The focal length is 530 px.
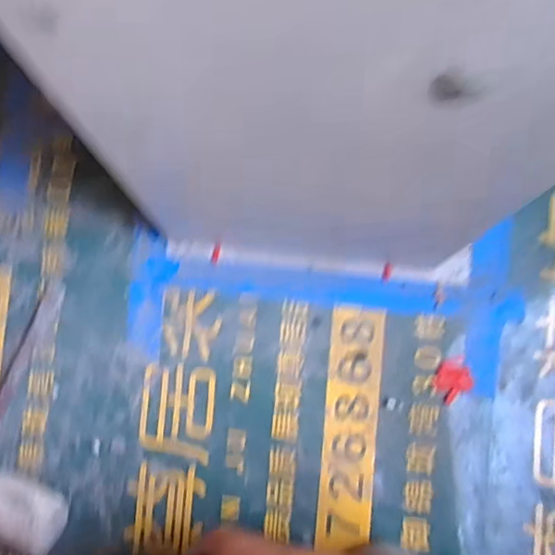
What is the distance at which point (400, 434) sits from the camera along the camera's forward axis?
25.44 inches

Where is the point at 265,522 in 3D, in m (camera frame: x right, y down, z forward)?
(-0.016, 0.307, 0.625)

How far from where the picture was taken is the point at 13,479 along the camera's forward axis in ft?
1.98

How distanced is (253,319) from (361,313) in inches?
5.37

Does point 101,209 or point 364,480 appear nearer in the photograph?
point 364,480

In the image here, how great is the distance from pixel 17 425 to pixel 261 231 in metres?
0.40

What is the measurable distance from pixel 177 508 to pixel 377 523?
0.25 metres

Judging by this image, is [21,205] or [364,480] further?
[21,205]

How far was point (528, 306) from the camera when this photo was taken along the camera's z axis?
0.68 meters

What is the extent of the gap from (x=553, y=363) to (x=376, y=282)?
24.0cm

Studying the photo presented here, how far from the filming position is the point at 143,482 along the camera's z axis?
0.63m

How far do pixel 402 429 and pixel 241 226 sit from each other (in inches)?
12.84

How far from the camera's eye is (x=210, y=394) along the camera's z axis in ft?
2.14

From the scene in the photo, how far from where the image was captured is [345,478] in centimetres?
63.5

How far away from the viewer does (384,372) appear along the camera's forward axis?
66.2 centimetres

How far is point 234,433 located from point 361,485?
17.0 cm

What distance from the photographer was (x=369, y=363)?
0.67 meters

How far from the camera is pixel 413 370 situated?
65.5 centimetres

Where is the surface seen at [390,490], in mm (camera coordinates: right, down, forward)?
(140, 269, 640)

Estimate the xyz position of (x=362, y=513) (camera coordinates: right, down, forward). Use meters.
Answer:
(0.104, 0.296, 0.630)
